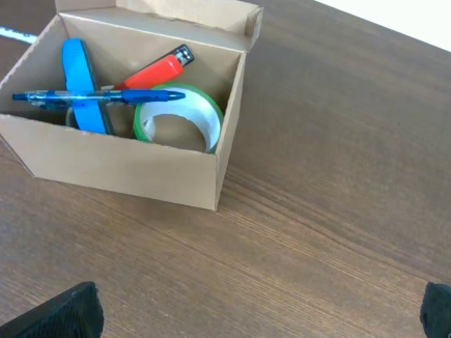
* **measured fingertip distance to the box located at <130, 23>:** 35.1 cm
* **the green tape roll lateral offset from jaws:** Left: 7.8 cm
* **the green tape roll forward distance from tips along the gripper's pointing direction:** 29.4 cm
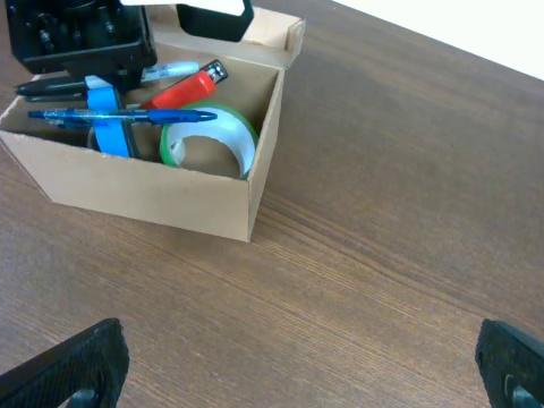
* **measured fingertip distance to the lid:** 42.8 cm
* **the box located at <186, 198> lateral offset from jaws:** Left: 9.9 cm
* **the box forward distance from tips along the gripper's pointing direction:** 20.4 cm
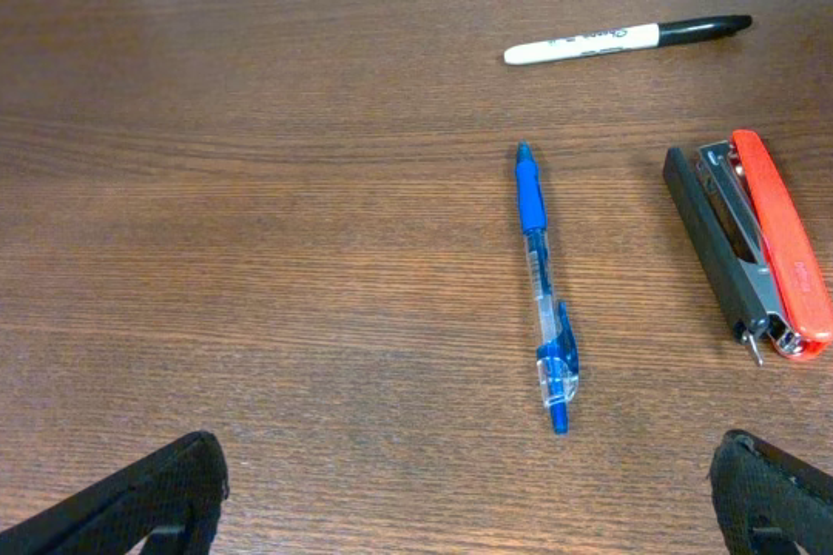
* **measured fingertip distance to the stapler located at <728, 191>:** 17.2 cm
* **the blue pen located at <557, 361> lateral offset from jaws:** Right: 3.2 cm
* **the blue pen forward distance from tips along the gripper's pointing direction:** 8.8 cm
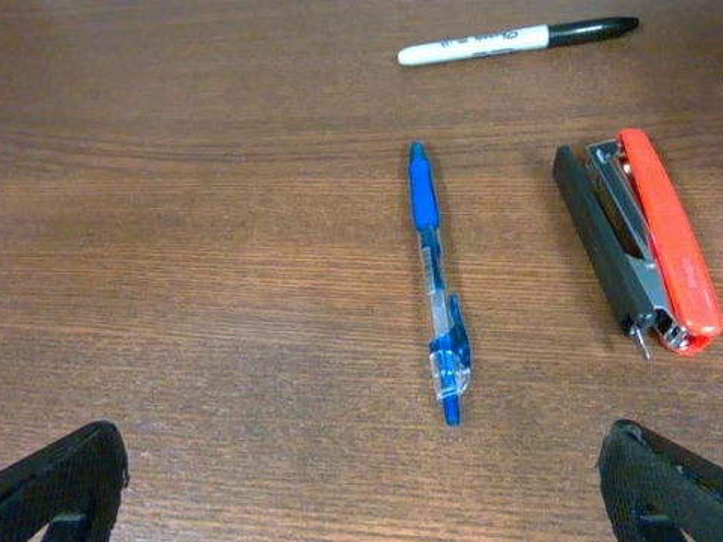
* **measured fingertip distance to the marker located at <543, 36>:** 27.0 cm
* **the stapler located at <630, 219> lateral offset from jaws:** Right: 10.9 cm
* **the stapler located at <630, 219> forward distance from tips along the gripper's pointing direction:** 12.0 cm
